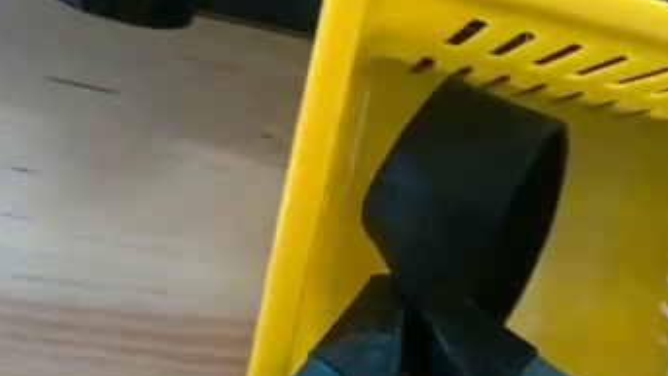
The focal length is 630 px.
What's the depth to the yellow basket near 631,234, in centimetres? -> Around 14.0 cm.
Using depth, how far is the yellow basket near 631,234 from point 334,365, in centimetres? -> Close to 9.8 cm.
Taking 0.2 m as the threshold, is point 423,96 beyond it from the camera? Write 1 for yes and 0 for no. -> 0
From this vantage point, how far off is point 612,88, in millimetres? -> It's about 114 mm away.
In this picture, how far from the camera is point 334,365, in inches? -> Point 334,365 sits about 2.8 in away.
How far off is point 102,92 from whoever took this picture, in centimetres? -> The depth is 12.7 cm.
